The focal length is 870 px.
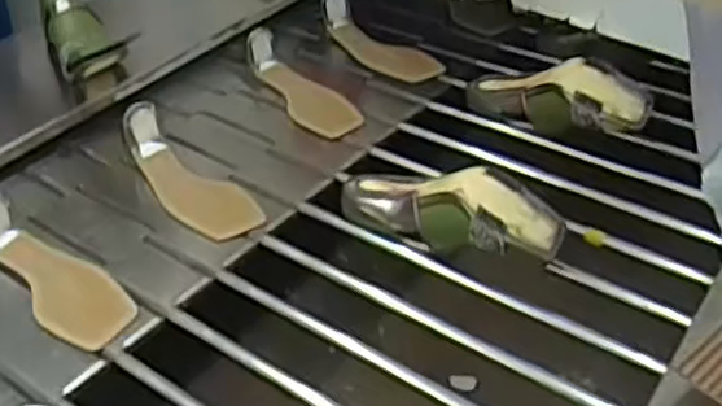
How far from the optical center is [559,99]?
0.959 m

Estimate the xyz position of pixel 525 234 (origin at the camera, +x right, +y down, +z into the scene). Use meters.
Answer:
(0.146, 0.026, 0.785)

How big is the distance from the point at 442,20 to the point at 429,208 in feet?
1.601

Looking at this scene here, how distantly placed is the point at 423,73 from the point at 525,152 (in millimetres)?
195

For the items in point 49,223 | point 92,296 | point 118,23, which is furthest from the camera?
point 118,23

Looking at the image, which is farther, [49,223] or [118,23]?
[118,23]

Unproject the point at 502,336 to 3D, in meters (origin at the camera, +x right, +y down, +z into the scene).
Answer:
(0.161, 0.150, 1.018)

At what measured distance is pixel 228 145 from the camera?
1.003 m

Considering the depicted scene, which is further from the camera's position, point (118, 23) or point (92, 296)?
point (118, 23)

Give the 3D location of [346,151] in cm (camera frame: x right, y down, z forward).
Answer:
(-1.7, -6.1, 99.4)

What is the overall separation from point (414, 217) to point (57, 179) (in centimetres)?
41.3

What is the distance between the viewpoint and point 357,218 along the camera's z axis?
0.882 m

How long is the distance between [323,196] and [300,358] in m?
0.188

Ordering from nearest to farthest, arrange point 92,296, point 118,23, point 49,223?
1. point 92,296
2. point 49,223
3. point 118,23

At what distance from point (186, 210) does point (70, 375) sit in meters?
0.215

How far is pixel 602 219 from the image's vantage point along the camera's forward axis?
923 mm

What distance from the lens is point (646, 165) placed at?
937 millimetres

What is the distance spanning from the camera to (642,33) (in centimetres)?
94.0

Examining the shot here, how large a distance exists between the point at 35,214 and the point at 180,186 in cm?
15.3

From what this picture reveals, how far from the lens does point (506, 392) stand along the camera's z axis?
940 millimetres

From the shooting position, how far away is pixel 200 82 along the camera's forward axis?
1116mm

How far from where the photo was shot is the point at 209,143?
1.008 meters
